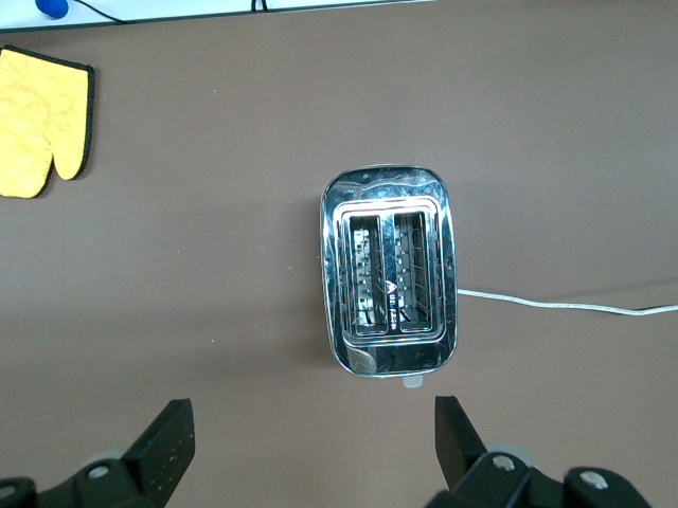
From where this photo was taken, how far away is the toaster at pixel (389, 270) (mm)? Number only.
474
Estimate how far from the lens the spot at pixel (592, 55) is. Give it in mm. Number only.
635
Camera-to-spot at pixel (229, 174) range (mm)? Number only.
650
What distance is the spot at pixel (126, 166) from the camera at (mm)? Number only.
653
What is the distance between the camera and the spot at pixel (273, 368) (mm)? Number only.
660
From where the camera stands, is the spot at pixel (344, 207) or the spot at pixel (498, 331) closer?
spot at pixel (344, 207)
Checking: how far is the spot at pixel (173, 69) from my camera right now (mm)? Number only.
647
